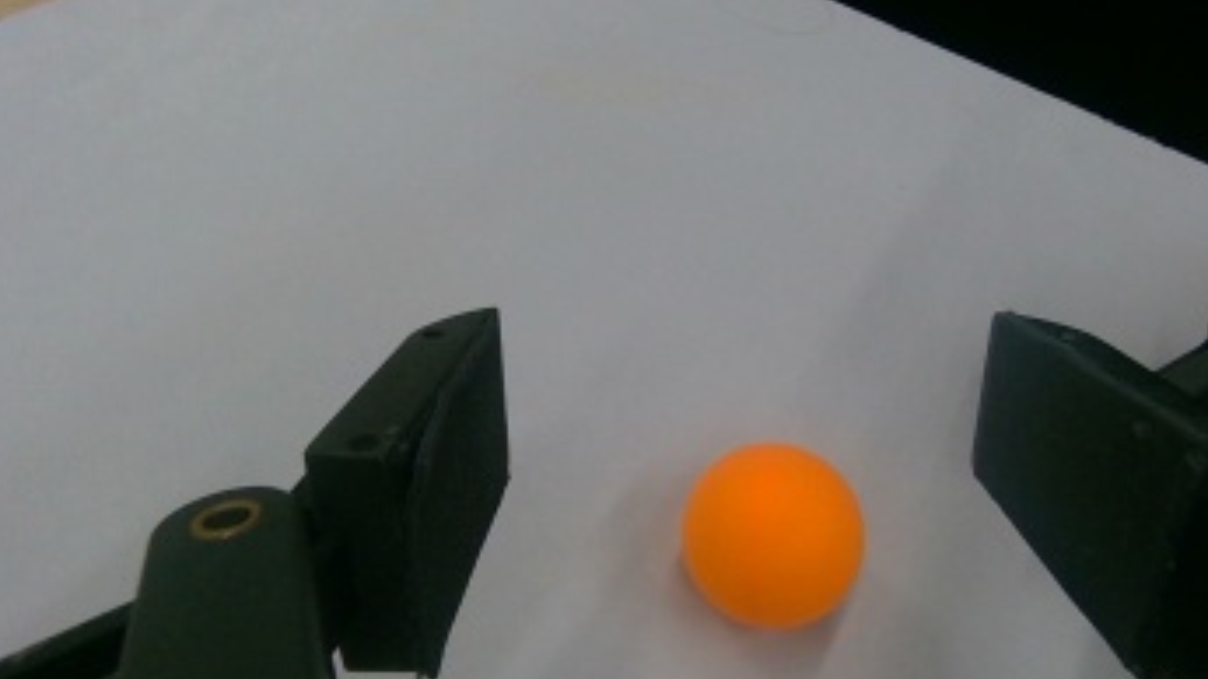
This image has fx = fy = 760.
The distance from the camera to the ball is 15.3 centimetres.
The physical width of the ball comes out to 3.8 centimetres.
